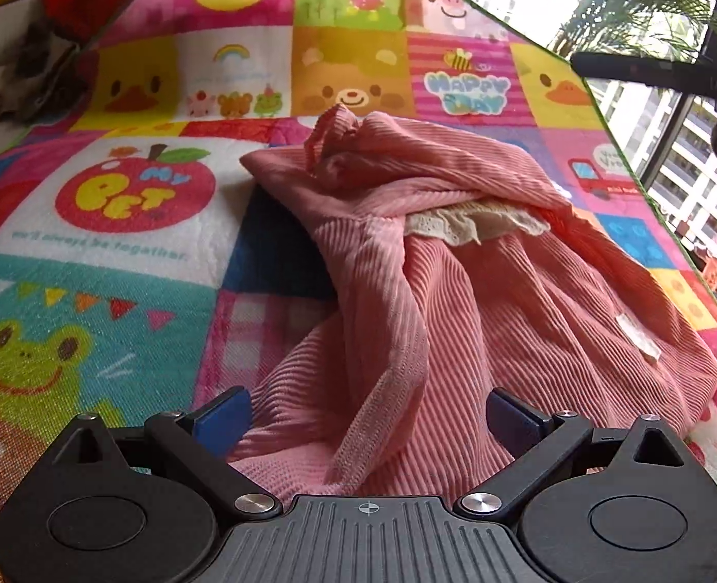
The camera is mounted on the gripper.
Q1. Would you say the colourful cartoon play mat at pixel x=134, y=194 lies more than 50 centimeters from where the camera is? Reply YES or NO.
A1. NO

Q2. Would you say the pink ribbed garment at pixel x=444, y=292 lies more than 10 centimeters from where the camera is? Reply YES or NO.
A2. YES

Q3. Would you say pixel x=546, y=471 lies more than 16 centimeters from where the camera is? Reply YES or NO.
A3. NO

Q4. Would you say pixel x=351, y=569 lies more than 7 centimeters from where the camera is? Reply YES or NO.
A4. NO

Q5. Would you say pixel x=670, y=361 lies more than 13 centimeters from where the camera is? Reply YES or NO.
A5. YES

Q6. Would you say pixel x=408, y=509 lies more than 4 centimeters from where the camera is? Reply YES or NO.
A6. YES

